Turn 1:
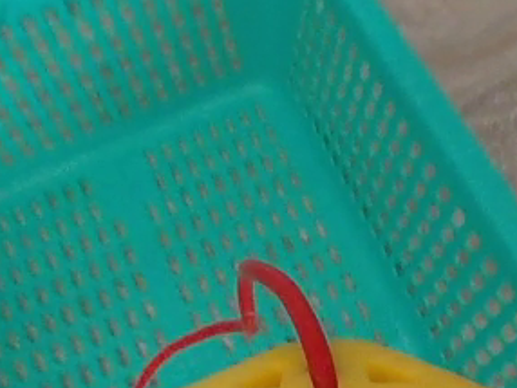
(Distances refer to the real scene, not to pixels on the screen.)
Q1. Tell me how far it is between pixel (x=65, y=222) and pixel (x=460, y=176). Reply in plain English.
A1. The segment joining pixel (x=65, y=222) and pixel (x=460, y=176) has a length of 8.2 inches.

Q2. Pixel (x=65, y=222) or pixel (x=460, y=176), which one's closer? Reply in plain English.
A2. The nearer to the camera, of pixel (x=460, y=176) and pixel (x=65, y=222), is pixel (x=460, y=176).

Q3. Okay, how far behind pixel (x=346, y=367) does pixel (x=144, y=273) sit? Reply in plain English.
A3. Pixel (x=144, y=273) is more remote from the camera than pixel (x=346, y=367) by 10.5 inches.

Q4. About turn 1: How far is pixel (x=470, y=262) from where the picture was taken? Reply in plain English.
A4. The camera sees pixel (x=470, y=262) at a depth of 10.2 inches.

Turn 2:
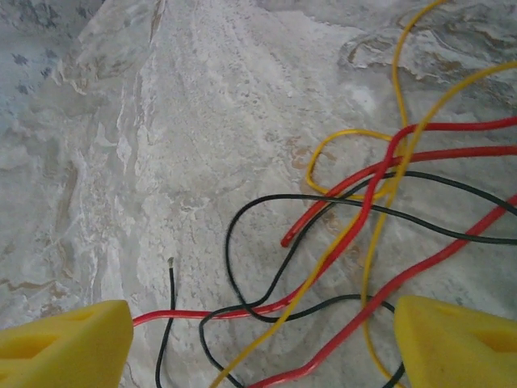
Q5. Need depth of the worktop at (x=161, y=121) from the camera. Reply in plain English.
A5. The camera is separated from the worktop at (x=161, y=121) by 8.2 inches.

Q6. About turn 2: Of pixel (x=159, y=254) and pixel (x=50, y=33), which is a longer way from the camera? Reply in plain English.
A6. Comparing how far pixel (x=159, y=254) and pixel (x=50, y=33) are from the camera, the farther is pixel (x=50, y=33).

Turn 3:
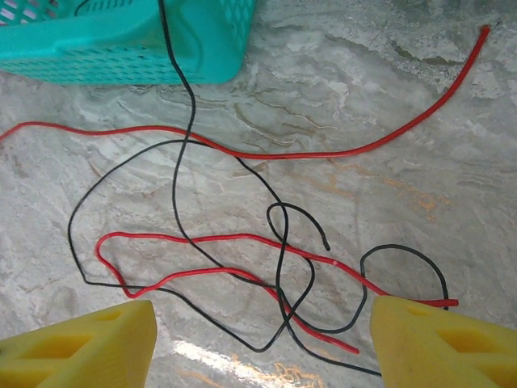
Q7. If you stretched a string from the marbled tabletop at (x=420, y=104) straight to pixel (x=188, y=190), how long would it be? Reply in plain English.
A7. The estimated distance from pixel (x=188, y=190) to the marbled tabletop at (x=420, y=104) is 6.0 inches.

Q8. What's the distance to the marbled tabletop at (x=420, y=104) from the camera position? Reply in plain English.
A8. The estimated depth of the marbled tabletop at (x=420, y=104) from the camera is 6.7 inches.

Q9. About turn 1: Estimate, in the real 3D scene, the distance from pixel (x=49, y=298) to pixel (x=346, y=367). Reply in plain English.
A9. The real-world distance between pixel (x=49, y=298) and pixel (x=346, y=367) is approximately 11.4 inches.

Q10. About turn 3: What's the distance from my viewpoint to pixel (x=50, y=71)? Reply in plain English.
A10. From the lens, pixel (x=50, y=71) is about 8.7 inches away.

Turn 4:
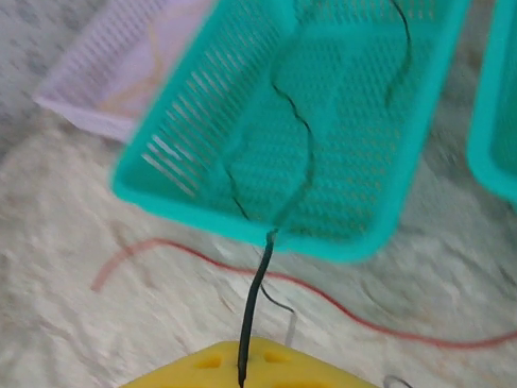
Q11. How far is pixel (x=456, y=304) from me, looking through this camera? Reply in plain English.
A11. From the viewpoint of this photo, pixel (x=456, y=304) is 12.6 inches away.

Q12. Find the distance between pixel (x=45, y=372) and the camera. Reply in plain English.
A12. From where the picture was taken, pixel (x=45, y=372) is about 16.8 inches away.

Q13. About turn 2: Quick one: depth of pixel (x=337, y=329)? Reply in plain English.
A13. Measured from the camera, pixel (x=337, y=329) is 4.6 inches away.

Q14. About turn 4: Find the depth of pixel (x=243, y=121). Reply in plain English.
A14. Measured from the camera, pixel (x=243, y=121) is 19.5 inches away.

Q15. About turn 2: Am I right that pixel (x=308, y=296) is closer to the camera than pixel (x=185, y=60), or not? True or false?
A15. true

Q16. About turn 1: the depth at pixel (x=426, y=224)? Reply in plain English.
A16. The distance from the camera to pixel (x=426, y=224) is 11.3 inches.

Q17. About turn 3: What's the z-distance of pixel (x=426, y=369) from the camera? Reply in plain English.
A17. The distance from the camera to pixel (x=426, y=369) is 2.6 inches.

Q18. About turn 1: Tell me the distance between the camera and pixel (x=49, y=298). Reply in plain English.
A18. The picture puts pixel (x=49, y=298) at a depth of 13.9 inches.

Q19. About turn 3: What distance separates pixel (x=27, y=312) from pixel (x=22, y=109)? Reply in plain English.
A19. Straight-line distance, pixel (x=27, y=312) to pixel (x=22, y=109): 7.6 inches.

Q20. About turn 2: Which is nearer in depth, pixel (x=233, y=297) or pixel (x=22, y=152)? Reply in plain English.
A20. Of pixel (x=233, y=297) and pixel (x=22, y=152), the one in front from the camera's view is pixel (x=233, y=297).

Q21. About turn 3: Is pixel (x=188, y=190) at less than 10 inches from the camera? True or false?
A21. true

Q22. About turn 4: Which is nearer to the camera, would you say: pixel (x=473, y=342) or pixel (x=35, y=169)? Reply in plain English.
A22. Of pixel (x=473, y=342) and pixel (x=35, y=169), the lower depth value goes to pixel (x=473, y=342).

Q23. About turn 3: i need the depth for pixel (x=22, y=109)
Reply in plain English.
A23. In camera coordinates, pixel (x=22, y=109) has a depth of 12.1 inches.

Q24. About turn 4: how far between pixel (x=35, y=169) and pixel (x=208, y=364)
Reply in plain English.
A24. The vector from pixel (x=35, y=169) to pixel (x=208, y=364) has a length of 25.2 inches.

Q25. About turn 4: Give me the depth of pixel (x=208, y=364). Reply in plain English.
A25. In camera coordinates, pixel (x=208, y=364) has a depth of 3.1 inches.

